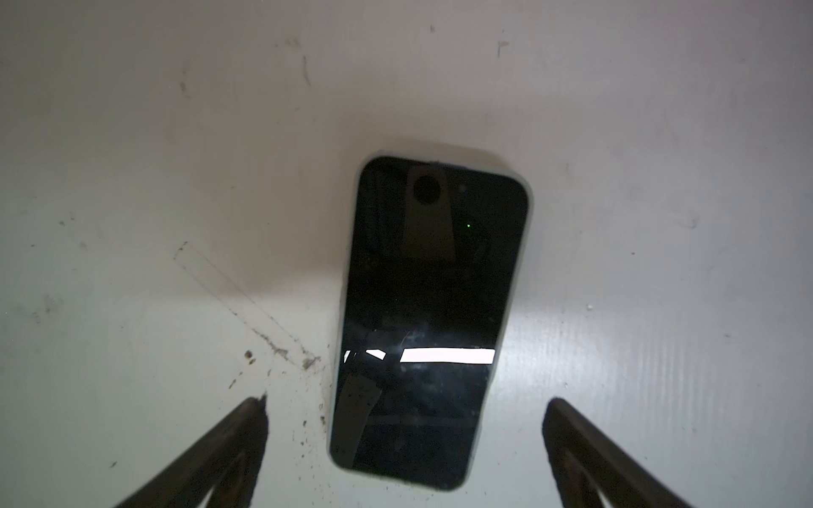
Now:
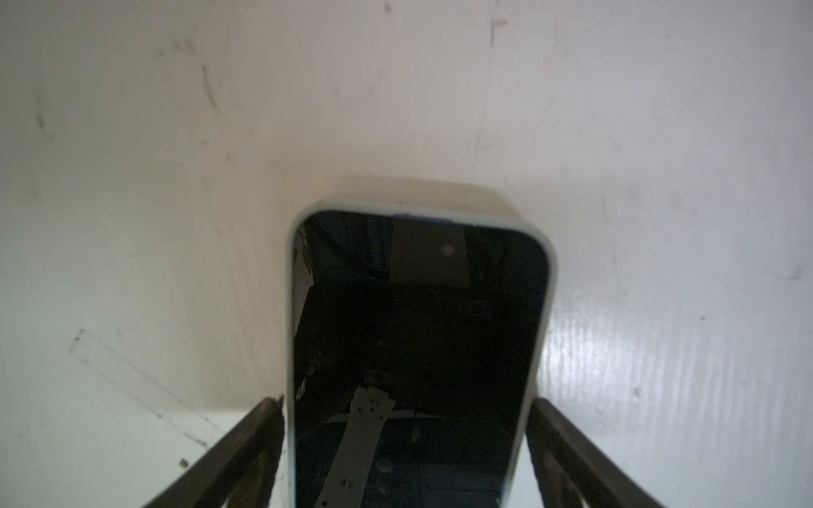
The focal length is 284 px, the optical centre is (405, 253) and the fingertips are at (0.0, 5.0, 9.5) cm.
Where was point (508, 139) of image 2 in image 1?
[506, 118]
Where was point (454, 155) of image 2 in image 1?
[470, 127]
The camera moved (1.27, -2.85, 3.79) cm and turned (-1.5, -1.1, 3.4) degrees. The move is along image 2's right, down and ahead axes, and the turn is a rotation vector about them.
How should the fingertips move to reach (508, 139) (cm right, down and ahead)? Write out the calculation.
Same point in image 1: (506, 118)
Lens distortion: small, but non-square pixels can throw off triangulation
Depth by eye: about 7.9 cm
Right of the camera: about 2.9 cm
Down from the camera: about -3.0 cm
From the fingertips = (right, down, depth) - fingertips = (2.9, -3.0, 7.9) - (0.0, 5.0, 9.5) = (2.9, -8.0, -1.6) cm
Between the fingers? no
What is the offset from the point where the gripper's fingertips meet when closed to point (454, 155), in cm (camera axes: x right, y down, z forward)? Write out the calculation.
Same point in image 1: (470, 127)
Lens distortion: small, but non-square pixels can throw off triangulation
Depth by eye: about 8.1 cm
Right of the camera: about 1.4 cm
Down from the camera: about -2.6 cm
From the fingertips = (right, down, depth) - fingertips = (1.4, -2.6, 8.1) - (0.0, 5.0, 9.5) = (1.4, -7.6, -1.4) cm
Between the fingers? no
